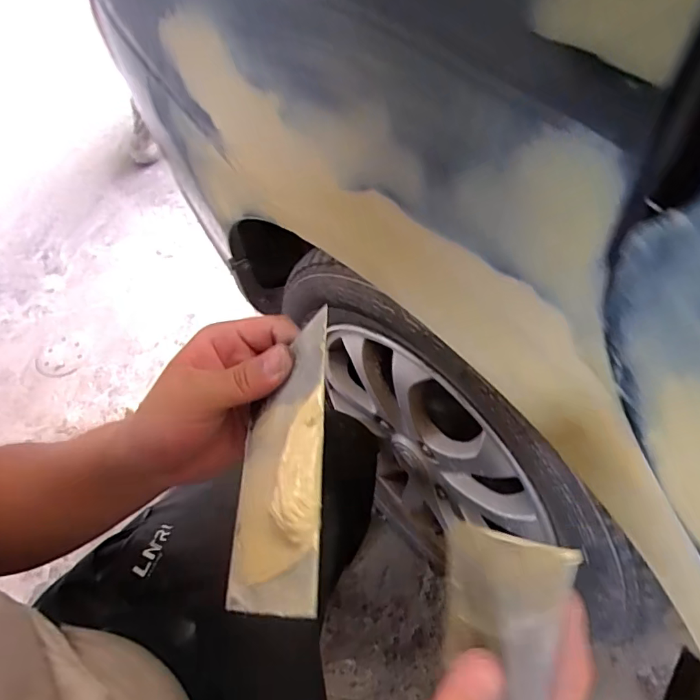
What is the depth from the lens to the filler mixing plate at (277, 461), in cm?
24.9
